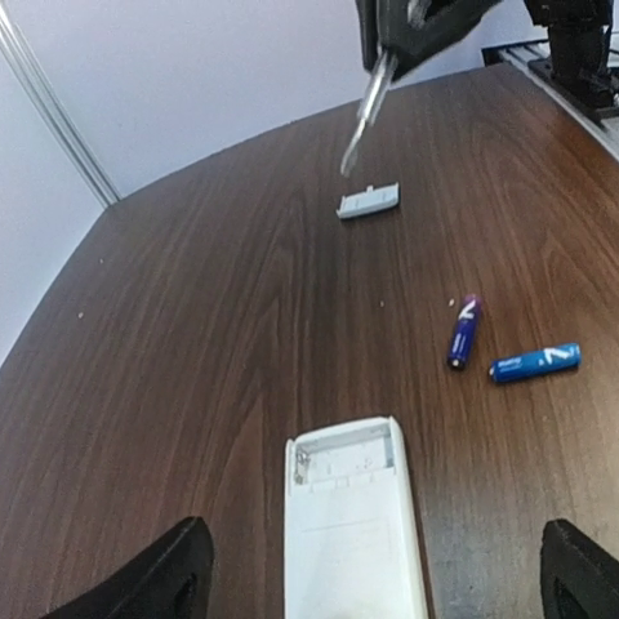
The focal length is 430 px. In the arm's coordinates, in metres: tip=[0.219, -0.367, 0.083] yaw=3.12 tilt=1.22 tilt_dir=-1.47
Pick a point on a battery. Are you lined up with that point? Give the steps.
Battery: pixel (550, 360)
Where the gripper would land if lowered vertically: (438, 591)
Gap right in the image ≈ 0.062 m
Gap up in the image ≈ 0.091 m
Image right, in the arm's axes = (cos(yaw), sin(yaw)) = (cos(3.12), sin(3.12)) = (-1.000, 0.022)
Image up, in the arm's axes = (-sin(yaw), cos(yaw)) = (-0.022, -1.000)
Move = gap right × image right + gap up × image up = 0.062 × (-1.000, 0.022) + 0.091 × (-0.022, -1.000) = (-0.064, -0.090) m
Goal = tip + move = (0.219, -0.367) + (-0.064, -0.090) = (0.155, -0.457) m
Distance to move = √((-0.064)² + (-0.090)²) = 0.110 m
Lined up (within 0.02 m)? 0.110 ≥ 0.02, so no
